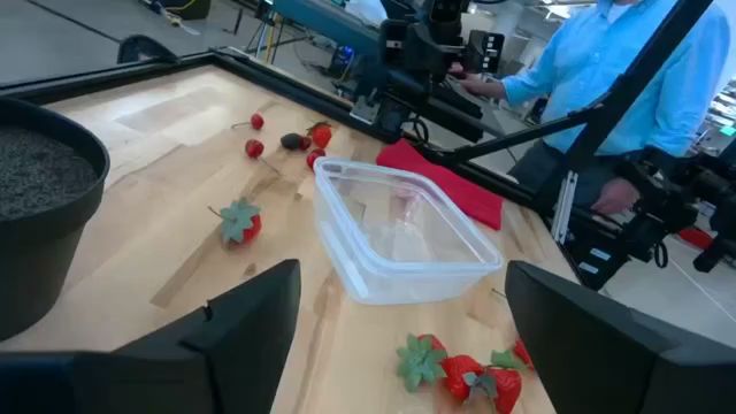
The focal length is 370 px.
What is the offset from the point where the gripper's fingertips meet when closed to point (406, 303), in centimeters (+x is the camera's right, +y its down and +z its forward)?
(2.5, 7.2, 25.7)

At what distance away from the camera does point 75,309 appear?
231 mm

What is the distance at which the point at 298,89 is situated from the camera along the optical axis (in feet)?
2.561

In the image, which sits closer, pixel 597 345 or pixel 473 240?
pixel 597 345

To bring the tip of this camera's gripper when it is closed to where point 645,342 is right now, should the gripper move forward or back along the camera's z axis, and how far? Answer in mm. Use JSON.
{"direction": "back", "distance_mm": 48}

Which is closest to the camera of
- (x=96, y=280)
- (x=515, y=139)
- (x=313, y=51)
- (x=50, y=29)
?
(x=96, y=280)

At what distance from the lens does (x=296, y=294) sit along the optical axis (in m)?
0.100

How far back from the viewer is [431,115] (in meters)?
1.014

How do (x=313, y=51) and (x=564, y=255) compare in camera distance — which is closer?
(x=564, y=255)

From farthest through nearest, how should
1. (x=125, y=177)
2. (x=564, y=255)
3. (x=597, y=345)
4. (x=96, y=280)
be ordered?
(x=564, y=255) → (x=125, y=177) → (x=96, y=280) → (x=597, y=345)

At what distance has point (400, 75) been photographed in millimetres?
688

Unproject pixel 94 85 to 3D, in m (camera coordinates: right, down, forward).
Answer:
(-0.339, -0.153, 0.451)

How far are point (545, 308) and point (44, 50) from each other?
3.137 metres

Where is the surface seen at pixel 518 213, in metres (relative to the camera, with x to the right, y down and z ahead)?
(0.293, 0.005, 0.742)

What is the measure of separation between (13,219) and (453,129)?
0.982 metres

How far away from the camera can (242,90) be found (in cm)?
66.9

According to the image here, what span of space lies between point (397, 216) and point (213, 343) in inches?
17.60

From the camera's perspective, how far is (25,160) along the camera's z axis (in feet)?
0.657

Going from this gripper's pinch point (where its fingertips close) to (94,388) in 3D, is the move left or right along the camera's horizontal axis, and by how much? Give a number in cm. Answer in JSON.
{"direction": "left", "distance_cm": 3.7}

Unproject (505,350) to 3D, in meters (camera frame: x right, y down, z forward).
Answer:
(0.134, 0.140, 0.371)

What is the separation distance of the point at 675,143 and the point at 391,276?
0.867m

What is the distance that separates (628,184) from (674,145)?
14.4 centimetres

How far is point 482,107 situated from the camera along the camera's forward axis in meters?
1.113

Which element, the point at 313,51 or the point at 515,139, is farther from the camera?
the point at 313,51

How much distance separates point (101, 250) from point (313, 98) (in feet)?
1.805

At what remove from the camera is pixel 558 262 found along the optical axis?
2.036ft

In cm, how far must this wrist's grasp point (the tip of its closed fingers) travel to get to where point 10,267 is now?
18.8
